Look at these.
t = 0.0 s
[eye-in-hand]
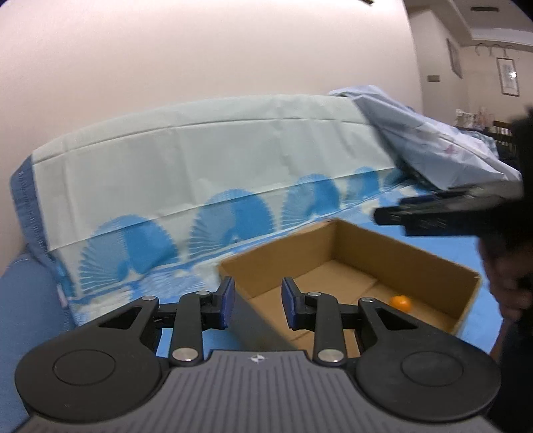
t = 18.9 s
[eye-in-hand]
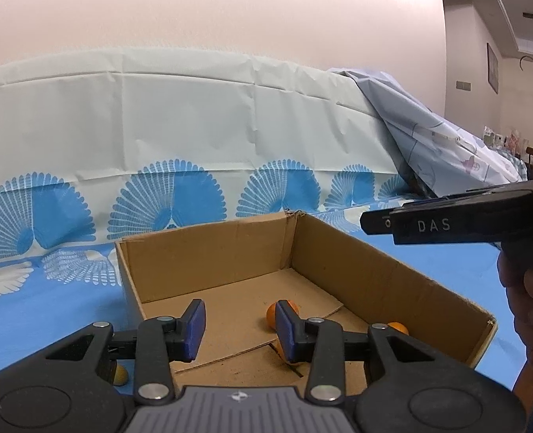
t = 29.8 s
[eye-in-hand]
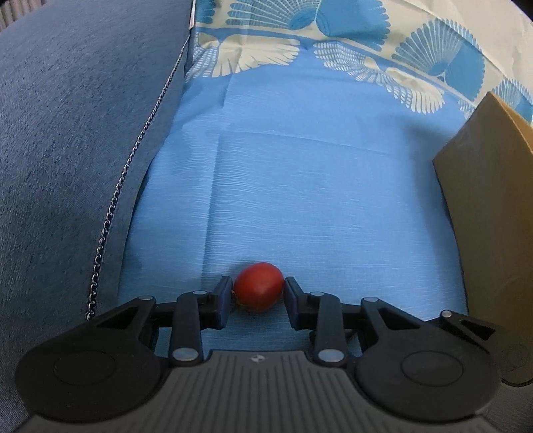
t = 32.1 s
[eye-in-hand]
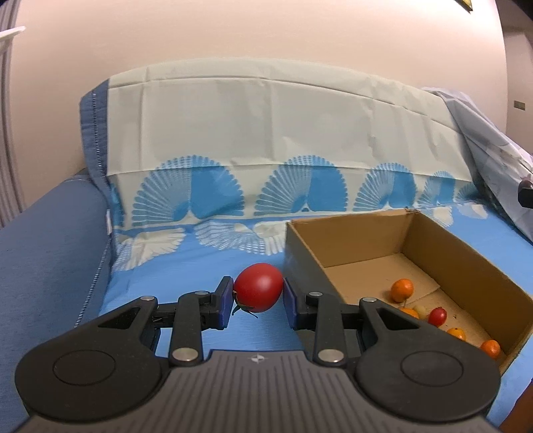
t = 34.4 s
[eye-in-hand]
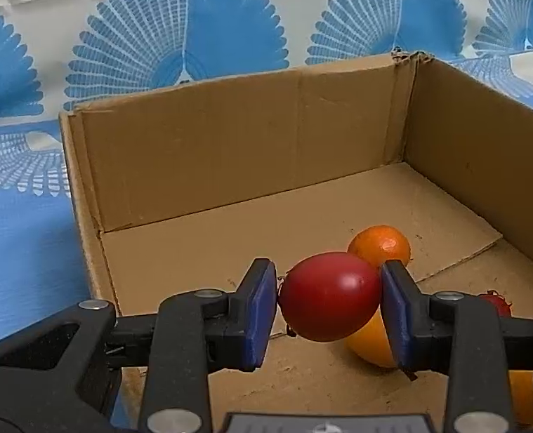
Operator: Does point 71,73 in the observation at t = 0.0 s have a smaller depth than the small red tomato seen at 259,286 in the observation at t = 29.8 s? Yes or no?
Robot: No.
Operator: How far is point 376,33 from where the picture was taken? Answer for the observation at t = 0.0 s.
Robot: Approximately 114.0 cm.
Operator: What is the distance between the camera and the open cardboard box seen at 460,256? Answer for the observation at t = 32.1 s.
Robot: Approximately 32.4 cm.
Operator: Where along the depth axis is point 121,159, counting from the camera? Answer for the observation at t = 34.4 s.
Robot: Approximately 35.1 cm.
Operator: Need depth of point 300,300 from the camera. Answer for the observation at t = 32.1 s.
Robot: Approximately 10.9 cm.
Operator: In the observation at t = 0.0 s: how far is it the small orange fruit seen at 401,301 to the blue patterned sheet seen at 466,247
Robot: Approximately 41.8 cm.
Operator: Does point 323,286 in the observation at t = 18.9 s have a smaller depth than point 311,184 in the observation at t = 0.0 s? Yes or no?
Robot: Yes.
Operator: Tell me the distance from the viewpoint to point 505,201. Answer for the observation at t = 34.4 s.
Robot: Approximately 35.6 cm.
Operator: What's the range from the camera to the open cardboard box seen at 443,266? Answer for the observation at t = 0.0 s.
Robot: Approximately 32.2 cm.
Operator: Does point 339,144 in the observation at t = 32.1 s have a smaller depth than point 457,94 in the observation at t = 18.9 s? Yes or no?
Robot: Yes.
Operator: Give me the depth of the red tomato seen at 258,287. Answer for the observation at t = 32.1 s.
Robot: Approximately 14.4 cm.
